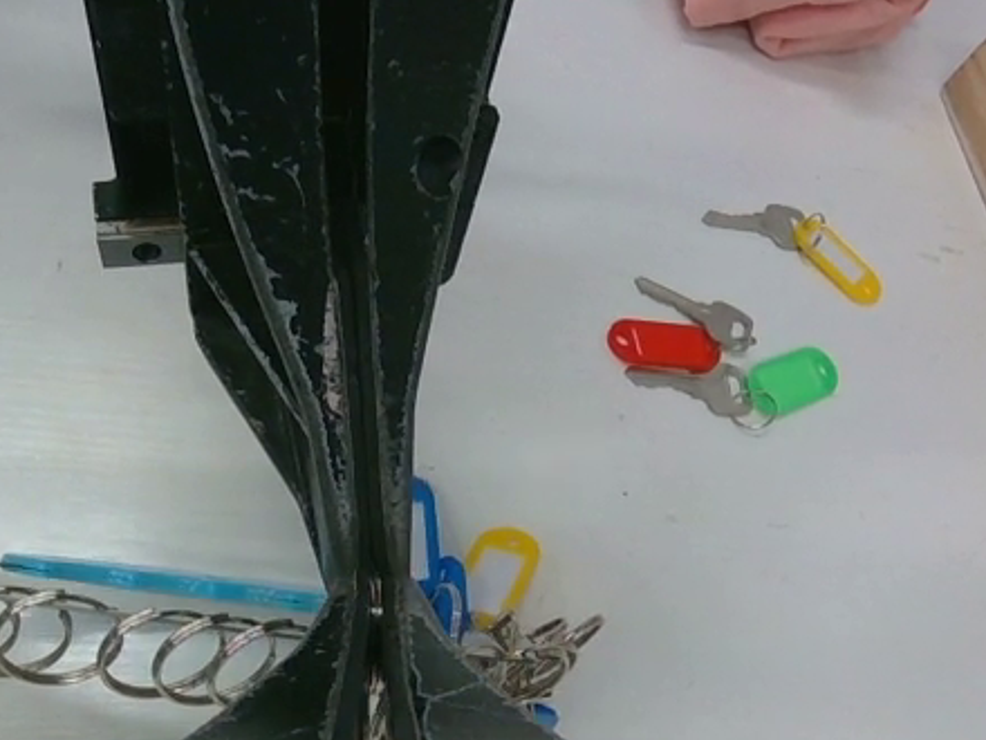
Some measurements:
1. Of the two ends of the x-interval covering the key tag at (x=830, y=254) and the red tag at (x=666, y=346), which, right or left, is set by the key tag at (x=830, y=254)?
right
2. To widen the gap between the red tag at (x=666, y=346) and the key tag at (x=830, y=254), which way in the picture should the red tag at (x=666, y=346) be slid, right or left?
left
